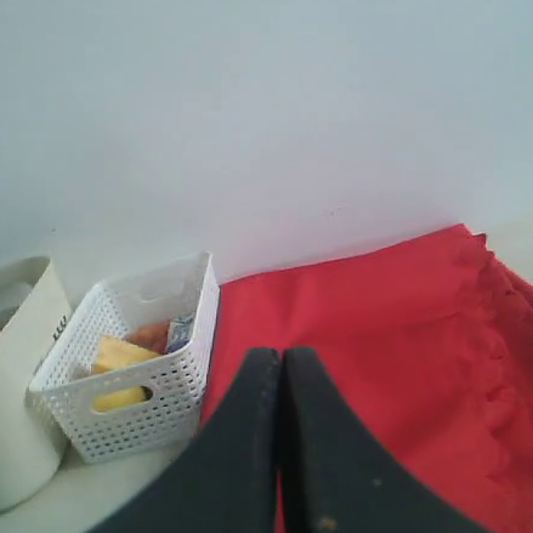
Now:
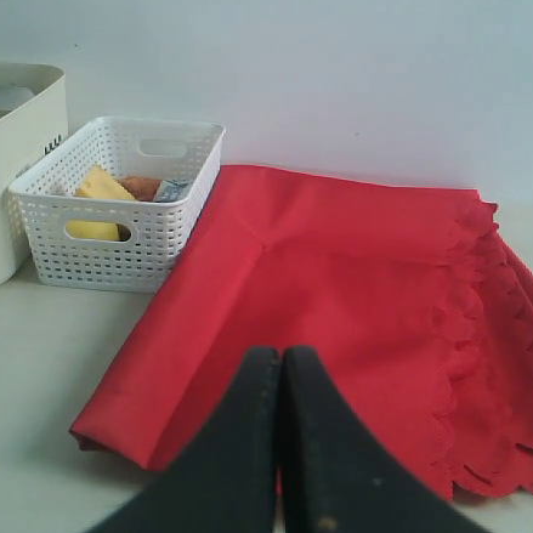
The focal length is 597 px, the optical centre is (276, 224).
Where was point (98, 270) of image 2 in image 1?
[135, 434]
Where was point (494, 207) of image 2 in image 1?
[483, 237]
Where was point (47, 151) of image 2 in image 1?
[57, 336]
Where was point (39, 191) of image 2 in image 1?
[59, 378]
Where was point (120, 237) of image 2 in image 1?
[145, 396]
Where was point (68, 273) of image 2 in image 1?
[108, 447]
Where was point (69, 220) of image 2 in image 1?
[93, 398]
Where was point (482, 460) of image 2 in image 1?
out of view
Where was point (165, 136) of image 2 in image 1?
[161, 278]
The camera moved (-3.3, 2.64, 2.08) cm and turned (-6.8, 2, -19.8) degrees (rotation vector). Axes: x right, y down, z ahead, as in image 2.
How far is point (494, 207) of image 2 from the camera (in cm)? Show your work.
Same point in image 1: (483, 237)
Lens distortion: small
Without the rotation = (483, 237) rotated by (6.8, -2, 19.8) degrees = (456, 233)
Parallax in x = 456 - 494 = -38 px
Pixels from centre = 456 - 276 = 180 px
Depth = (focal length * move right - pixels from centre * move ahead) / parallax = (597 * (-3.3) - 180 * 2.08) / (-38) = (-1970.1 - 374.4) / (-38) = -2344.5 / (-38) = 61.7 cm
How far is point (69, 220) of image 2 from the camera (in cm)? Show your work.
Same point in image 1: (93, 398)
Lens distortion: small
Without the rotation = (93, 398) rotated by (6.8, -2, 19.8) degrees = (38, 252)
Parallax in y = 252 - 220 = 32 px
Pixels from centre = 252 - 224 = 28 px
Depth = (focal length * move down - pixels from centre * move ahead) / parallax = (597 * 2.64 - 28 * 2.08) / 32 = (1576.08 - 58.24) / 32 = 1517.84 / 32 = 47.4 cm
